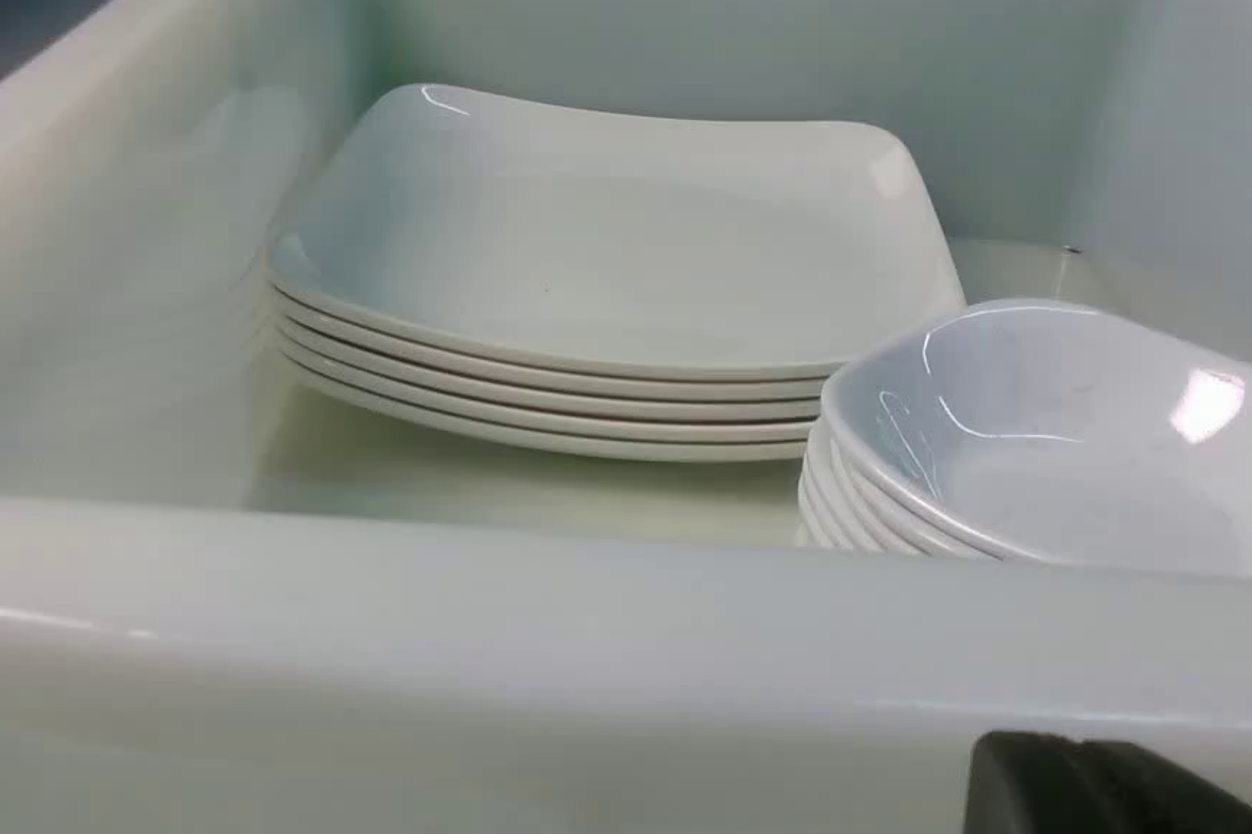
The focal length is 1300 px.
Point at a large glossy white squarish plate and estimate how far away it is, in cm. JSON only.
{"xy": [539, 236], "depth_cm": 51.8}
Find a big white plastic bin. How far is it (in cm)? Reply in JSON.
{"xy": [347, 698], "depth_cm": 13.8}
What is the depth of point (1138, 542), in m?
0.295
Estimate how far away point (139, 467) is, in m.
0.328
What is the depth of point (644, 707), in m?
0.134
